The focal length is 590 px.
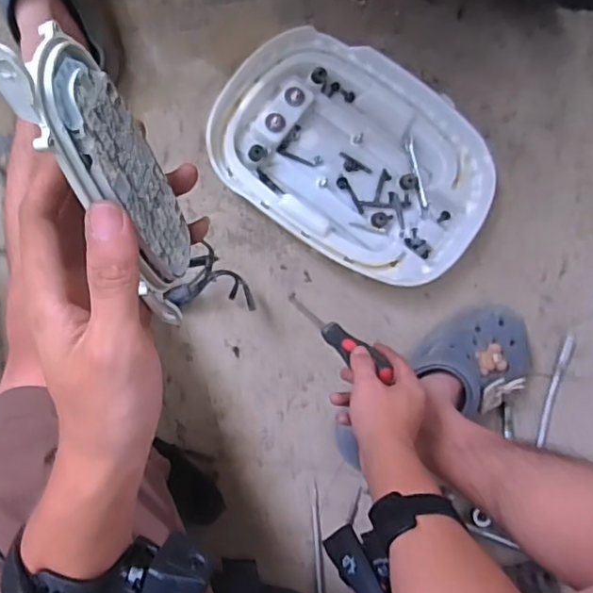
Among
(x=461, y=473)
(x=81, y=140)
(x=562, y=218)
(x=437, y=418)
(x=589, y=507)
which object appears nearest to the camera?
(x=81, y=140)

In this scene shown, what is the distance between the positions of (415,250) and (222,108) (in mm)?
308

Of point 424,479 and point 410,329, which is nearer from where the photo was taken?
point 424,479

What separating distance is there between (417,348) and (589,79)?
0.472 metres

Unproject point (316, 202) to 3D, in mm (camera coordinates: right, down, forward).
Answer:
(17, -119, 785)

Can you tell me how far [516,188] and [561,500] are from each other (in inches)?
19.46

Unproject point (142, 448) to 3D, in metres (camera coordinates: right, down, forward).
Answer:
(-0.068, 0.067, 0.245)

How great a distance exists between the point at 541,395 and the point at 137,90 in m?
0.653

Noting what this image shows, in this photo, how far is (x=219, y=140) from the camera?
761 mm

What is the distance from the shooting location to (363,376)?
1.880ft

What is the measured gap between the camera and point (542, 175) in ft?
2.934

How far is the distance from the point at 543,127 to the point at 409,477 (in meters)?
0.613

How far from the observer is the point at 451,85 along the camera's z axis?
2.906 ft

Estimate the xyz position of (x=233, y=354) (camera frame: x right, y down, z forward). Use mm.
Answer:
(-83, 74, 728)

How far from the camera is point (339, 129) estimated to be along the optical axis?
81.7 centimetres

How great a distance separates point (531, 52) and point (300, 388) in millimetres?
581

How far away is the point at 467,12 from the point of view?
2.987ft

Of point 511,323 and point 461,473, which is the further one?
point 511,323

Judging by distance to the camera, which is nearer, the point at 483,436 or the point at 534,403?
the point at 483,436

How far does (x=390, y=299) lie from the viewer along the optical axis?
2.621 feet

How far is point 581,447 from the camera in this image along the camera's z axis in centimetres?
83.8

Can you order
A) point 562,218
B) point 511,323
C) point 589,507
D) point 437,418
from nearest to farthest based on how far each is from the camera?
point 589,507 → point 437,418 → point 511,323 → point 562,218

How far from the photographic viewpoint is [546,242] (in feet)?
2.879
